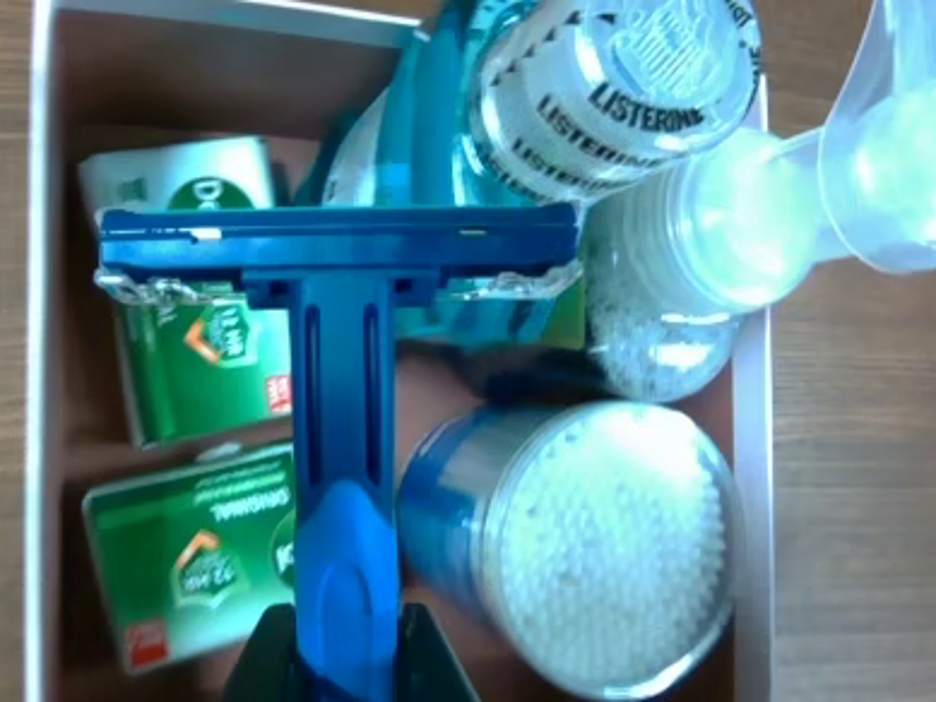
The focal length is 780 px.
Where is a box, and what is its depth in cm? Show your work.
Position in the image: (191, 525)
Edge pixels: (183, 469), (223, 643)
Size in pixels = √((223 - 183)² + (643 - 469)²) = 179 px
Actual size ≈ 5.3 cm
Depth = focal length · actual size / size in pixels = 780 · 5.3 / 179 = 23.1 cm
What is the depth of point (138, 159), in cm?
23.0
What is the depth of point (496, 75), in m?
0.136
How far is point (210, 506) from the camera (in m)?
0.230
